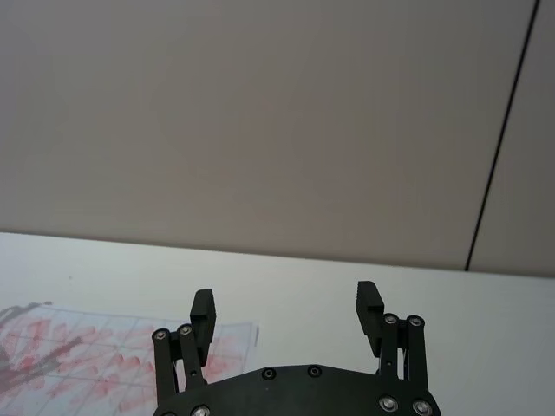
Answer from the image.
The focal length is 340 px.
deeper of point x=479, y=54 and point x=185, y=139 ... point x=185, y=139
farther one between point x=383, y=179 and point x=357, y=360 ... point x=383, y=179
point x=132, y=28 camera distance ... 36.0 cm
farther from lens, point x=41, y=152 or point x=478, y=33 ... point x=41, y=152
